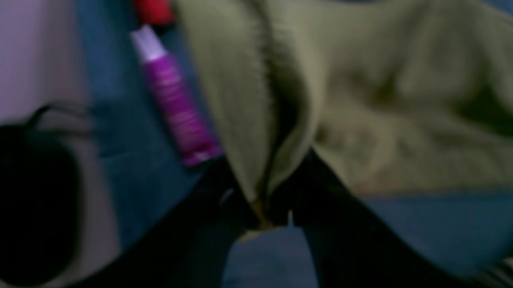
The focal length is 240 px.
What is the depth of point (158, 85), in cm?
14.2
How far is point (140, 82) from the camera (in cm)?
14.9
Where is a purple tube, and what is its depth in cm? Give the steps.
Location: (198, 145)
Edges: (158, 102), (186, 88)
Apparent size = √((186 - 158)² + (102 - 88)²) = 31 px
True size ≈ 1.9 cm
Depth = focal length × true size / apparent size = 240 × 1.9 / 31 = 14.7 cm
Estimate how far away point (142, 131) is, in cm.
15.5
